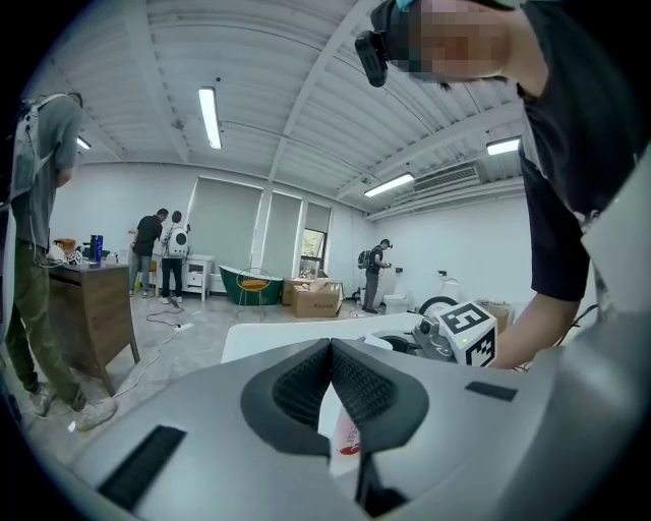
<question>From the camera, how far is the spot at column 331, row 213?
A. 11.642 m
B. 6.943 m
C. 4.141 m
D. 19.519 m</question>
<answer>C</answer>
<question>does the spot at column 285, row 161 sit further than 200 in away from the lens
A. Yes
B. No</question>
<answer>B</answer>
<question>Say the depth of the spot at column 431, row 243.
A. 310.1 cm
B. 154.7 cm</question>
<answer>A</answer>
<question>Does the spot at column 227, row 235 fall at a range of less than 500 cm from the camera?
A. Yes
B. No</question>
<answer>A</answer>
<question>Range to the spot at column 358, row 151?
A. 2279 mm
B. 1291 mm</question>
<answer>A</answer>
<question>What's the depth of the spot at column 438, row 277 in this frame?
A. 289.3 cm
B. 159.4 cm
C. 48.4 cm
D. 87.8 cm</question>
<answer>A</answer>
